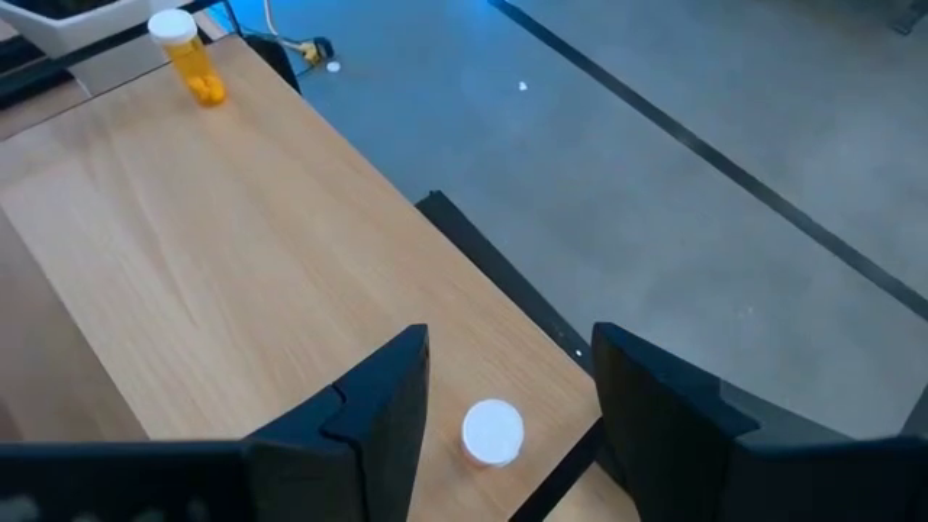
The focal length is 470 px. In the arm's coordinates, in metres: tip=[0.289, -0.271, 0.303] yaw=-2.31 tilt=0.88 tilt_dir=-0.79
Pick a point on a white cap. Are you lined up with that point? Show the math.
White cap: at (490, 428)
Spot straight below the gripper: (484, 424)
Error right in the image ≈ 0.003 m
Error up in the image ≈ -0.002 m
Image right, in the arm's axes = (cos(yaw), sin(yaw)) = (cos(-2.31), sin(-2.31)) = (-0.674, -0.739)
Image up, in the arm's axes = (-sin(yaw), cos(yaw)) = (0.739, -0.674)
Move = error right * image right + error up * image up = 0.003 * (-0.674, -0.739) + (-0.002) * (0.739, -0.674) = (-0.004, -0.001) m
Target = tip + move = (0.289, -0.271) + (-0.004, -0.001) = (0.285, -0.272) m
Distance to move = sqrt((-0.004)^2 + (-0.001)^2) = 0.004 m
Lined up (within 0.02 m)? 0.004 < 0.02, so yes
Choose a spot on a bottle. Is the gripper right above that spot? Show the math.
Bottle: at (171, 23)
Spot straight below the gripper: (484, 424)
Error right in the image ≈ -0.197 m
Error up in the image ≈ 0.235 m
Image right, in the arm's axes = (cos(yaw), sin(yaw)) = (cos(-2.31), sin(-2.31)) = (-0.674, -0.739)
Image up, in the arm's axes = (-sin(yaw), cos(yaw)) = (0.739, -0.674)
Move = error right * image right + error up * image up = -0.197 * (-0.674, -0.739) + 0.235 * (0.739, -0.674) = (0.306, -0.013) m
Target = tip + move = (0.289, -0.271) + (0.306, -0.013) = (0.595, -0.284) m
Distance to move = sqrt(0.306^2 + (-0.013)^2) = 0.306 m
Lined up (within 0.02 m)? 0.306 >= 0.02, so no
